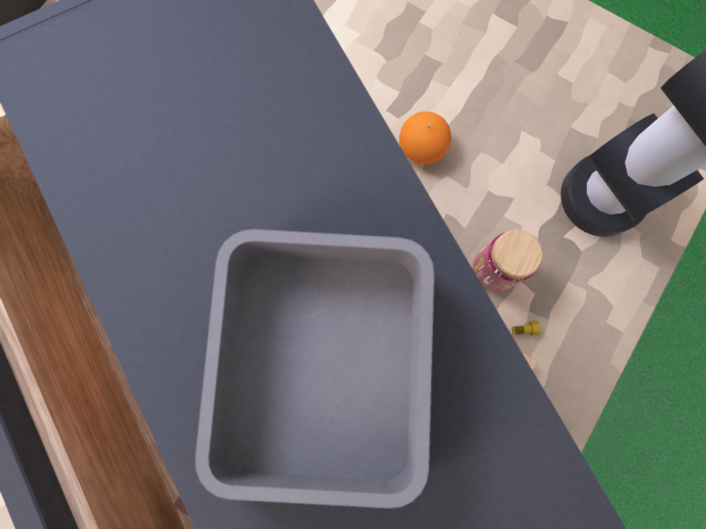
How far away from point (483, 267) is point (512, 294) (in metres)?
0.09

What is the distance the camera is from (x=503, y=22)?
2.882 ft

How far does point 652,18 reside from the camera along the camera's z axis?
1940 millimetres

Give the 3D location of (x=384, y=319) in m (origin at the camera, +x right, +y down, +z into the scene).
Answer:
(0.014, 0.024, 0.241)

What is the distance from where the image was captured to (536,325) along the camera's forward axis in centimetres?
76.7

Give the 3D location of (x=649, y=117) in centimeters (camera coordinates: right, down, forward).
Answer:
(35.9, -17.9, 67.1)

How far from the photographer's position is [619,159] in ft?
2.22

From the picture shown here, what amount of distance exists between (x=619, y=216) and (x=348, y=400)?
0.68 m

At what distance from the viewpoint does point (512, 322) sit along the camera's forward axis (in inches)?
30.93

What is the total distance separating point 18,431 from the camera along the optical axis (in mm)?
248

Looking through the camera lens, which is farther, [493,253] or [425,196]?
[493,253]

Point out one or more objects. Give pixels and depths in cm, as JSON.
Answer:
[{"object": "bolt", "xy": [528, 328], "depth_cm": 76.9}]

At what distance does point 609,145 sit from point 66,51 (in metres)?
0.62

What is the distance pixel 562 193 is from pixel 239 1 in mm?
650

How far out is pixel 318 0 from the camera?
2.889 feet

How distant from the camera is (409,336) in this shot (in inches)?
9.44

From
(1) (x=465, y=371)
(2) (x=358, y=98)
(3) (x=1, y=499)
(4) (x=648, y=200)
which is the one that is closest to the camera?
(1) (x=465, y=371)

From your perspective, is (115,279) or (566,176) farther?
(566,176)
